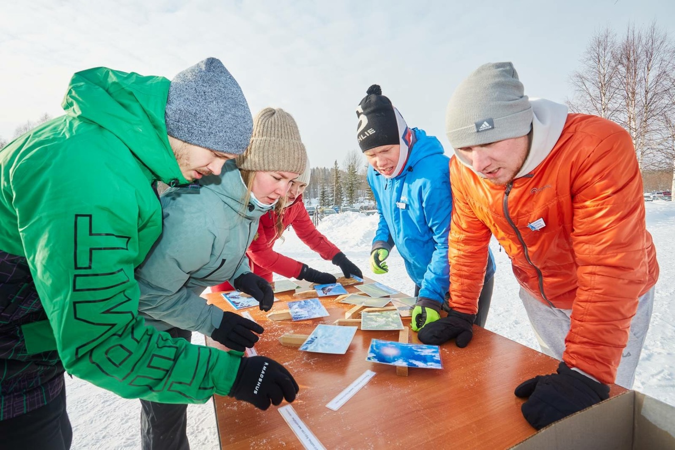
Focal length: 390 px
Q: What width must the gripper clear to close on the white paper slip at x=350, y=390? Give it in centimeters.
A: 2.6 cm
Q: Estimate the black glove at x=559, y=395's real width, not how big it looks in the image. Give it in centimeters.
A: 10.7 cm
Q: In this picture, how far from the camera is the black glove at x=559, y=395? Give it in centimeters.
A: 80.8 cm
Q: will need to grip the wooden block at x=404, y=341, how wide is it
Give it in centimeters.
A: 3.2 cm
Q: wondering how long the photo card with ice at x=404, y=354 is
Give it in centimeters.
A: 19.4 cm
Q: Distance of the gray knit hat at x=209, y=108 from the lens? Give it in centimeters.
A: 86.8 cm
